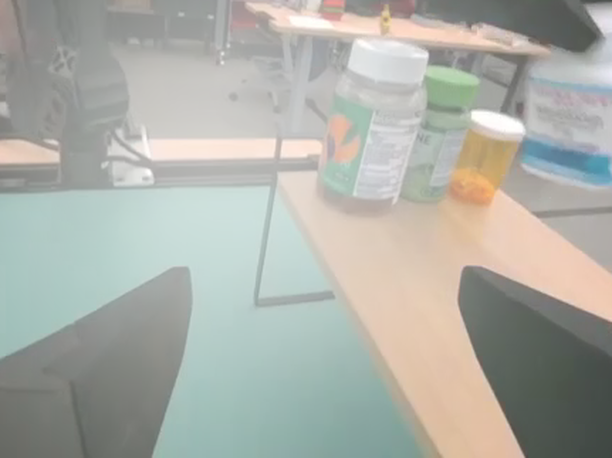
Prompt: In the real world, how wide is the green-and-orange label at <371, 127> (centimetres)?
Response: 5.8 cm.

